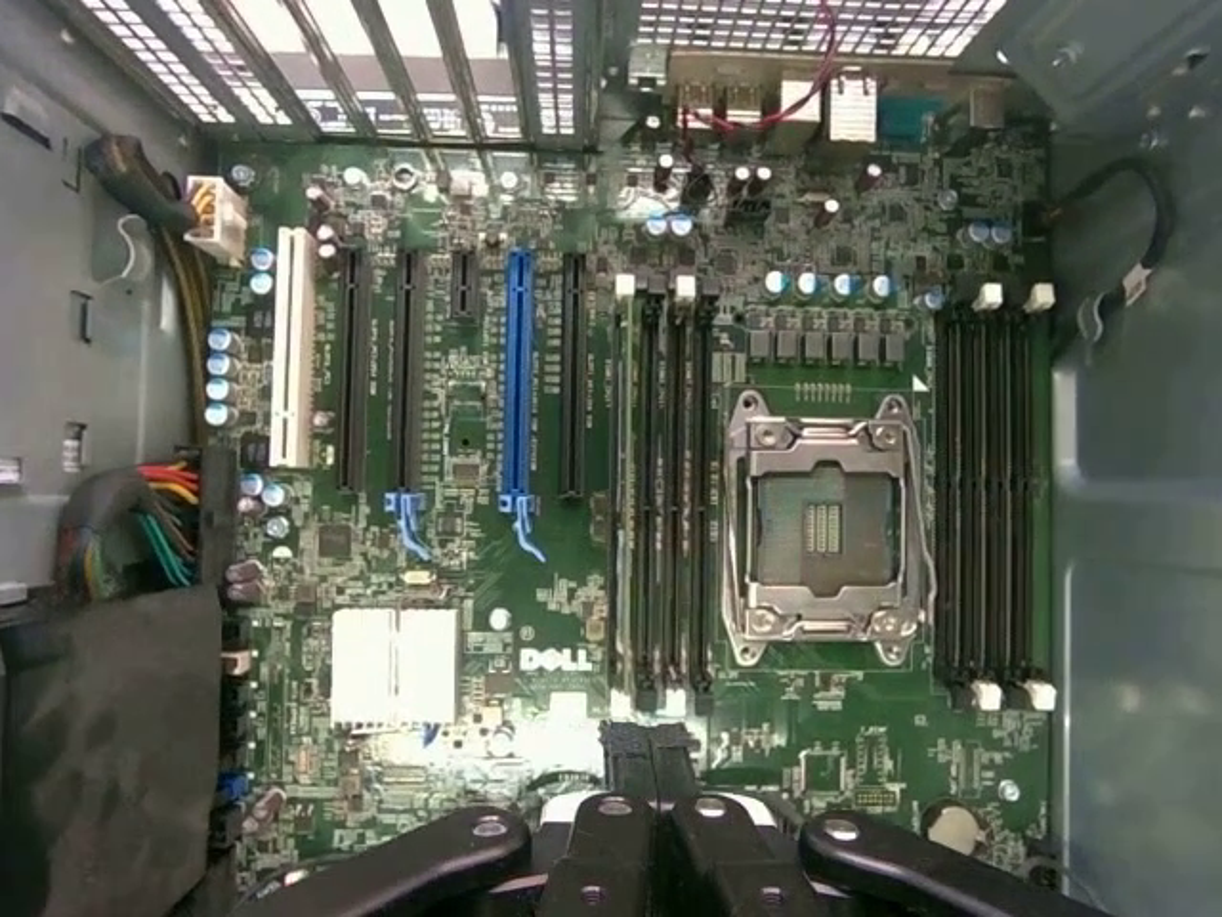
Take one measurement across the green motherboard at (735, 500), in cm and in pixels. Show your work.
Physical span ≈ 30.3 cm
Endpoints: (246, 508), (1046, 496)
Span in the image = √((1046 − 246)² + (508 − 496)²) = 800 px
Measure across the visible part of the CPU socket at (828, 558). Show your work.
Physical span ≈ 8.4 cm
Endpoints: (828, 419), (828, 640)
Span in the image = 640 − 419 = 221 px
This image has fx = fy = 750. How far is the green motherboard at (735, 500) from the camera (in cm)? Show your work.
Distance = focal length × physical span ÷ span in the image = 750 × 30.3 ÷ 800 = 28.4 cm
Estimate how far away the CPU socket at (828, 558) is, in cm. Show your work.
Distance = focal length × physical span ÷ span in the image = 750 × 8.4 ÷ 221 = 28.5 cm
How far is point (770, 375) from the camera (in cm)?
29.1
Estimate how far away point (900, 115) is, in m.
0.29
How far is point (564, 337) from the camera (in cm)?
28.5
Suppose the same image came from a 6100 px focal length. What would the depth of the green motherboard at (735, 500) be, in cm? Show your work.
Distance = focal length × physical span ÷ span in the image = 6100 × 30.3 ÷ 800 = 231.0 cm
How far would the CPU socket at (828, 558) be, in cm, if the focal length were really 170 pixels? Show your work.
Distance = focal length × physical span ÷ span in the image = 170 × 8.4 ÷ 221 = 6.5 cm
